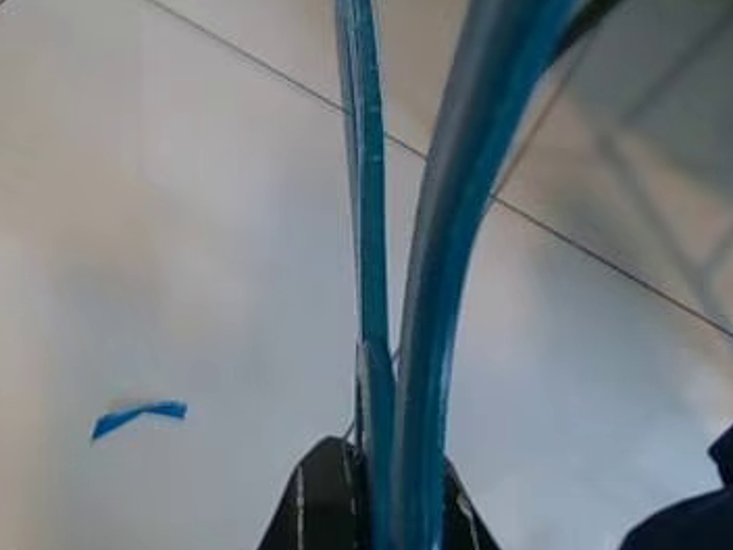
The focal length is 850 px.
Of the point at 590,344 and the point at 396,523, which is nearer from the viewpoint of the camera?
the point at 396,523

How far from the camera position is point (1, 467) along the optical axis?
757 millimetres

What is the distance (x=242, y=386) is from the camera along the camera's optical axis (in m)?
0.828

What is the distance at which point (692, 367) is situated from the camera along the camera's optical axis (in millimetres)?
903

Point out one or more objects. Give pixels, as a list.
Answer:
- blue hanger (365, 351)

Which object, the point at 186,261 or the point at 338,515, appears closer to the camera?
the point at 338,515

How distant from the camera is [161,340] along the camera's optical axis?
83.4 cm

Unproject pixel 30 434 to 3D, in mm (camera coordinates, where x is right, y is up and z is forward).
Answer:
(-318, -150, 775)

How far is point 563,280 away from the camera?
36.44 inches

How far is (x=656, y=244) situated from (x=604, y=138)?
0.141 m

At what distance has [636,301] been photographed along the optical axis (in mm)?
927

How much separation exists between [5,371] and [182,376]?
170mm

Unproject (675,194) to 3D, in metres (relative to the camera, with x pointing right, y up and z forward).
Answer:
(0.348, 0.089, 0.994)

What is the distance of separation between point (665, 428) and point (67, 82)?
28.87 inches

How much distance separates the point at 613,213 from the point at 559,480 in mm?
313

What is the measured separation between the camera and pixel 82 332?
2.705 ft

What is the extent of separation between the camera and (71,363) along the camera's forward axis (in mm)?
811
